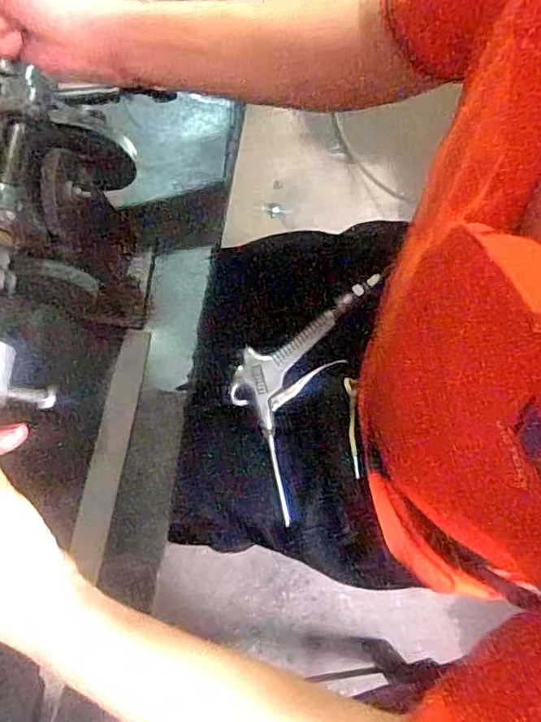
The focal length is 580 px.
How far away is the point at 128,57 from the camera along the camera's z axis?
0.410 m

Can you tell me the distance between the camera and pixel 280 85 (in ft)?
1.439

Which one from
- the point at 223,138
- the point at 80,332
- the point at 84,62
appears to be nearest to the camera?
the point at 84,62

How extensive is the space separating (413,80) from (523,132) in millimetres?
216

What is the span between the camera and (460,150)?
0.302 meters

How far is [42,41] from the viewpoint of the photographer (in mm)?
389

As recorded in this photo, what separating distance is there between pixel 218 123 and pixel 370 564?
44.1 cm

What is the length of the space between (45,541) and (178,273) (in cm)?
26.6

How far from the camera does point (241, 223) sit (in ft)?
3.948

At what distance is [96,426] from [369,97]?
0.331 meters

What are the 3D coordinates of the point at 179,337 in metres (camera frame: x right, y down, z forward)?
(-0.074, -0.020, 0.475)

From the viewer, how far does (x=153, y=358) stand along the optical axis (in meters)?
0.466

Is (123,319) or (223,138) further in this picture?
(223,138)

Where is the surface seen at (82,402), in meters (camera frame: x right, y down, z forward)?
(-0.146, 0.032, 0.448)

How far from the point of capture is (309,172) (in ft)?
3.979

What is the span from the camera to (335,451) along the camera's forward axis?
564 mm

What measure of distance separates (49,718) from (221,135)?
0.488 meters

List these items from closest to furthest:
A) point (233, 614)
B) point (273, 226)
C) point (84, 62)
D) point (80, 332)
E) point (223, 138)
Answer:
1. point (84, 62)
2. point (80, 332)
3. point (223, 138)
4. point (233, 614)
5. point (273, 226)

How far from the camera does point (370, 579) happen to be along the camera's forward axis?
0.566m

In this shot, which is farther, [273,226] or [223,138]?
[273,226]

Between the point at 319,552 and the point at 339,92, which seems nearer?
the point at 339,92

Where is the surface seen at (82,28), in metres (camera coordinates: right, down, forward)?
(-0.127, -0.225, 0.391)

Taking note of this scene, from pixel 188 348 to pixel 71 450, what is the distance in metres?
0.119
